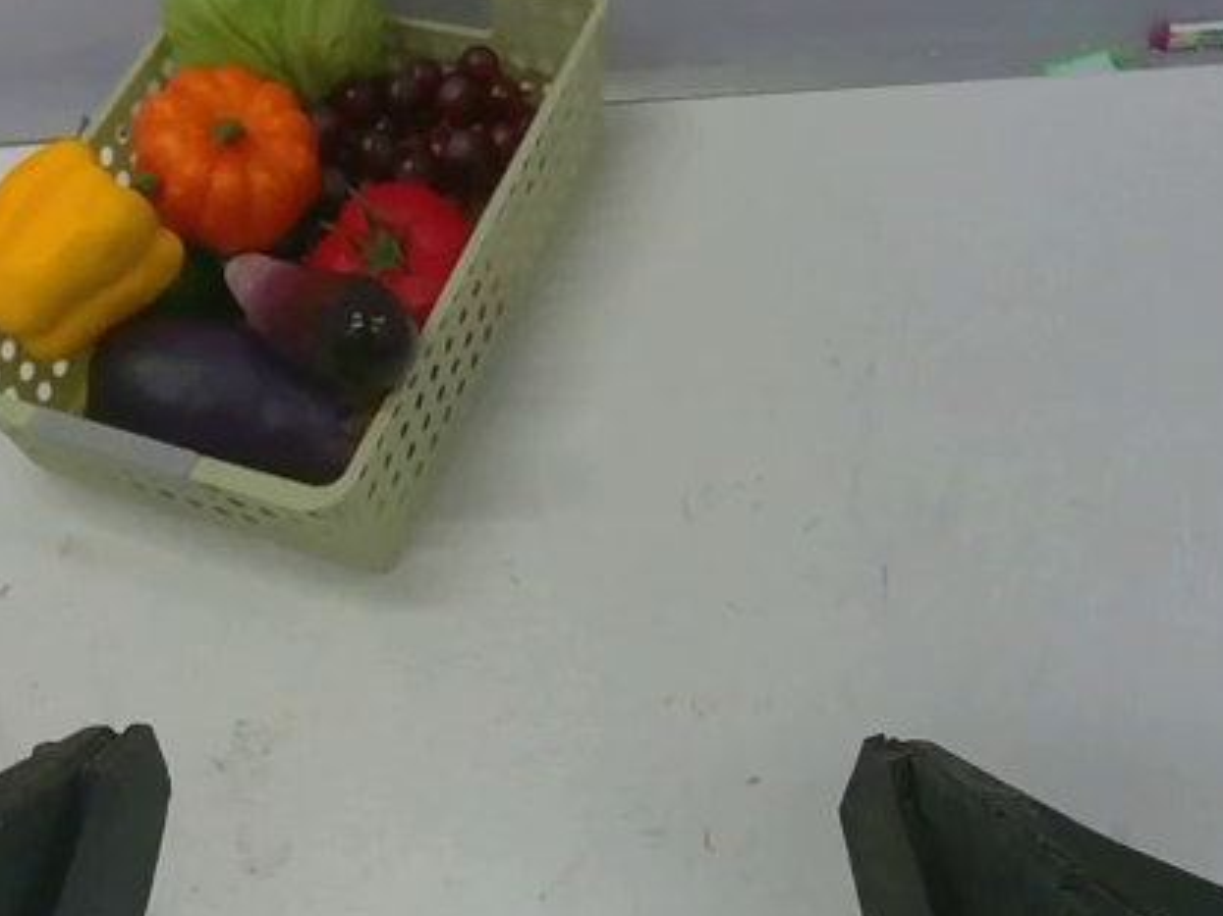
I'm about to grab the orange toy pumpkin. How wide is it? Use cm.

About 7.6 cm

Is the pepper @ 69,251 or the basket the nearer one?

The pepper

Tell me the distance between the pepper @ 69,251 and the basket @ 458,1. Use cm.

About 23.6 cm

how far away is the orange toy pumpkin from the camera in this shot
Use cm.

About 54.3 cm

